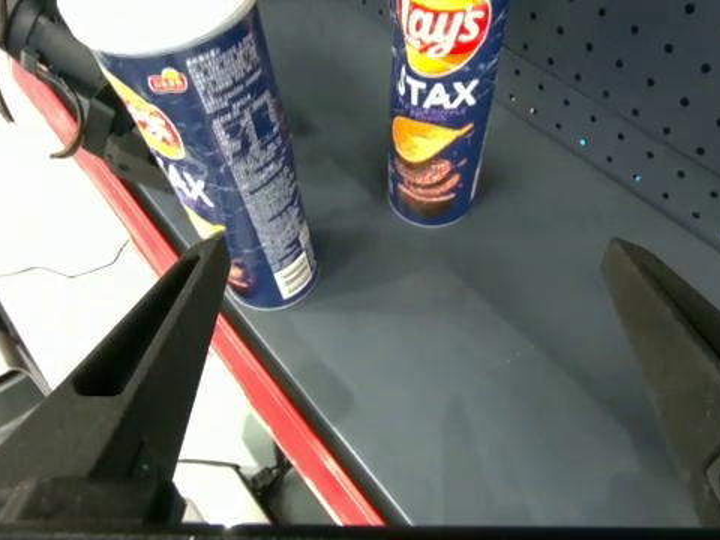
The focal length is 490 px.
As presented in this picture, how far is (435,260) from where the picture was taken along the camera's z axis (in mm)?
338

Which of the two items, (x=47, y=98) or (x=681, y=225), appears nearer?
(x=681, y=225)

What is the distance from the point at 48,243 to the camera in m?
1.45

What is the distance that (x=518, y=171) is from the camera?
0.37 meters

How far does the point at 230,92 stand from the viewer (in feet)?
0.56

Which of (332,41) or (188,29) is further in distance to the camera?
(332,41)

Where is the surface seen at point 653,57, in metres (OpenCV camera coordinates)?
(0.185, -0.134, 0.301)

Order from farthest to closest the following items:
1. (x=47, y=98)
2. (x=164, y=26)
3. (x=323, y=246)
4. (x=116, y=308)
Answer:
1. (x=116, y=308)
2. (x=47, y=98)
3. (x=323, y=246)
4. (x=164, y=26)

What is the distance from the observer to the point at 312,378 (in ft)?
0.98

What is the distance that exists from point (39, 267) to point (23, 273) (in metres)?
0.05

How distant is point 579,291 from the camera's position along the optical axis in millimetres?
320

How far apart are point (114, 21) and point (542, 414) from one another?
0.27 metres

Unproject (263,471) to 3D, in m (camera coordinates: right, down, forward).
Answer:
(-0.219, 0.459, 1.120)

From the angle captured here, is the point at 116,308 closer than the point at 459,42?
No

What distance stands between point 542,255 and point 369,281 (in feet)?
0.40

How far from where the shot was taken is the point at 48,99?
1.514 feet

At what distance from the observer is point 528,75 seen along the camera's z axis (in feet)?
1.25

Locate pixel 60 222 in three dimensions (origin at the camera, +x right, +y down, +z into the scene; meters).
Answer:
(-0.886, -0.140, 1.478)

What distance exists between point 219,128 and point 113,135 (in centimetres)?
23.5

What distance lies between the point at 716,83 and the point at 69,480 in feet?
1.18

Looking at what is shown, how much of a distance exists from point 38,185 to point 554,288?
1.70m

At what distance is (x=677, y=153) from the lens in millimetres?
326

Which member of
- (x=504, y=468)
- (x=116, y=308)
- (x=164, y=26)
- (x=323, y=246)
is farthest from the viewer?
(x=116, y=308)
